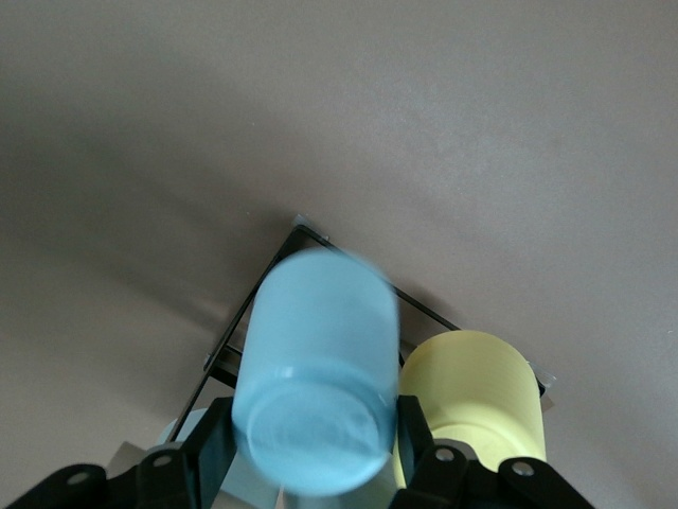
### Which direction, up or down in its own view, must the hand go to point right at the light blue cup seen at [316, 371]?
Up

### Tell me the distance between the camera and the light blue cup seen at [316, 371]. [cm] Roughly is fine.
14 centimetres

